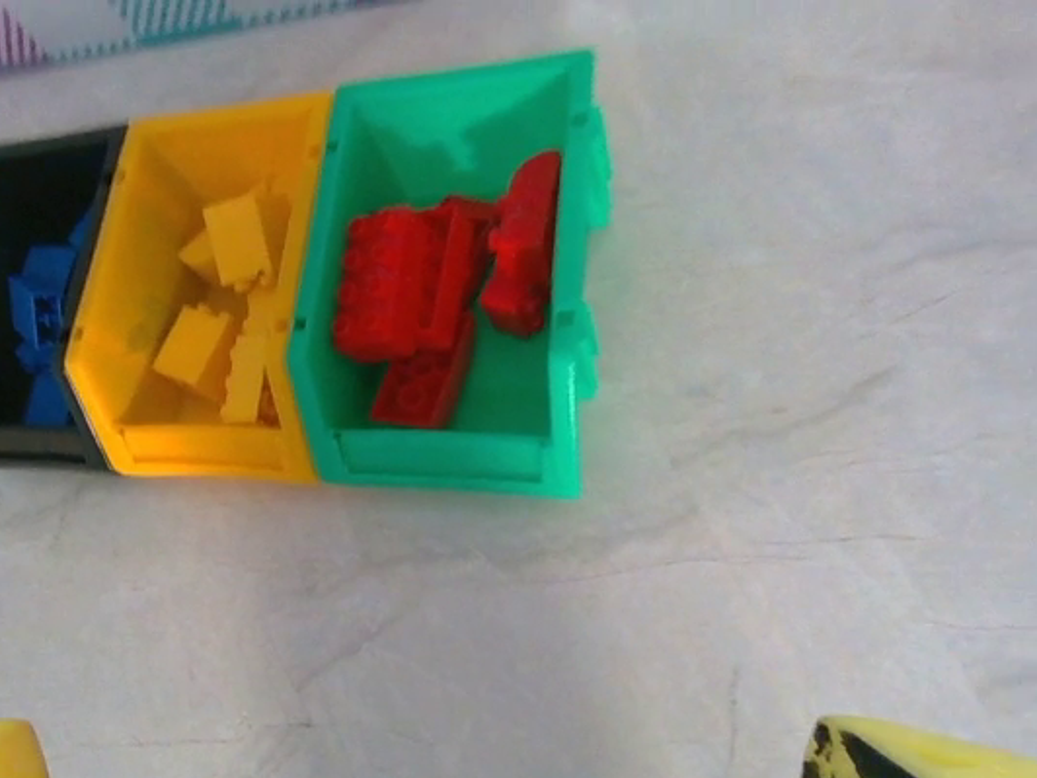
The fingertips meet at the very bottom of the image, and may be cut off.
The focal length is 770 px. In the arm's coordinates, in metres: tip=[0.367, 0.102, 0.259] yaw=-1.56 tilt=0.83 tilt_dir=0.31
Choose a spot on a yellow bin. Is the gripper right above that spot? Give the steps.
Yellow bin: at (182, 390)
Where the gripper would land: (605, 738)
Offset right in the image ≈ -0.217 m
Offset up in the image ≈ 0.186 m
Image right, in the arm's axes = (cos(yaw), sin(yaw)) = (cos(-1.56), sin(-1.56)) = (0.011, -1.000)
Image up, in the arm's axes = (-sin(yaw), cos(yaw)) = (1.000, 0.011)
Move = offset right × image right + offset up × image up = -0.217 × (0.011, -1.000) + 0.186 × (1.000, 0.011) = (0.184, 0.219) m
Goal = tip + move = (0.367, 0.102) + (0.184, 0.219) = (0.551, 0.321) m
Distance to move = √(0.184² + 0.219²) = 0.286 m
Lined up (within 0.02 m)? 0.286 ≥ 0.02, so no
